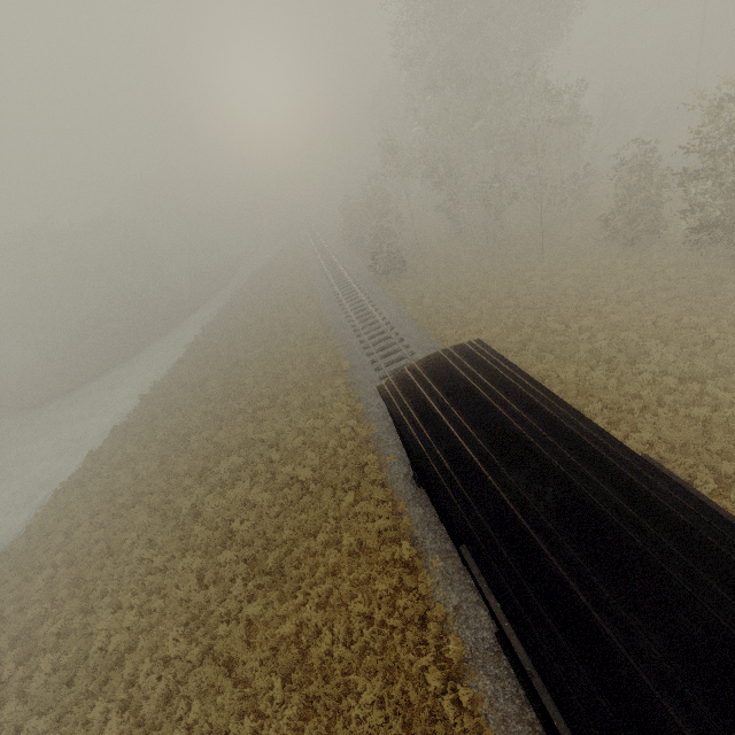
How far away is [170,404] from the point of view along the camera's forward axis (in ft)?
88.9

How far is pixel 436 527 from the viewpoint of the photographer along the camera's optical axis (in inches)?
476

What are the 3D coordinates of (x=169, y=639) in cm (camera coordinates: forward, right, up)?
(1207, -651, -892)

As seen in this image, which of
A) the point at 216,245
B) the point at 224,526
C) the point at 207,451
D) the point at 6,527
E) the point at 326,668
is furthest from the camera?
the point at 216,245

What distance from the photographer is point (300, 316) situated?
3362cm

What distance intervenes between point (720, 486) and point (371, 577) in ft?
35.1

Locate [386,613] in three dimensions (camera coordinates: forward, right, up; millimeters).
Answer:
(10938, 564, -7332)

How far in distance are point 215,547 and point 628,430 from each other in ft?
54.6

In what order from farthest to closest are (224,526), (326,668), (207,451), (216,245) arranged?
1. (216,245)
2. (207,451)
3. (224,526)
4. (326,668)

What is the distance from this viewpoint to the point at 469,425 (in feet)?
26.7

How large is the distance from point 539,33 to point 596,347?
22.4 metres

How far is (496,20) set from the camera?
22.8 meters

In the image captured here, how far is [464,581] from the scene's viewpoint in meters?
10.5

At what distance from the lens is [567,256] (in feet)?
81.9

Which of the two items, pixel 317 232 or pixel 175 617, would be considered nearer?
pixel 175 617

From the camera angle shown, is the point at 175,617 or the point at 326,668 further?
the point at 175,617

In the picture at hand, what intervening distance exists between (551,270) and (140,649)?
27724 mm

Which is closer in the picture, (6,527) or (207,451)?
(207,451)

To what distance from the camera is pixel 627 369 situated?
15.4 metres
